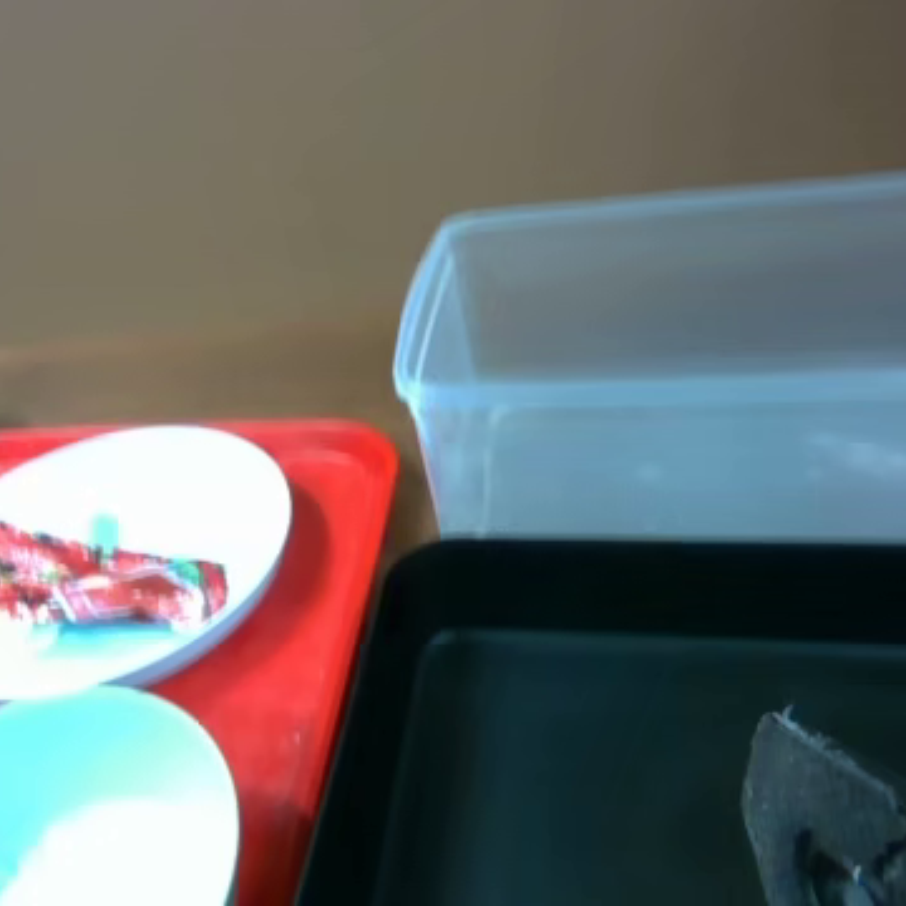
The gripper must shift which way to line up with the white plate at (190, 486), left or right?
Left.
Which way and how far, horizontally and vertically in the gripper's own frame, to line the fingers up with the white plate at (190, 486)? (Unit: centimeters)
8.5 centimeters left / 12.0 centimeters down.
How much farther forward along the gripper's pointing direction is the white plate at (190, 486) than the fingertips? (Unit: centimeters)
Approx. 30.2 centimeters.
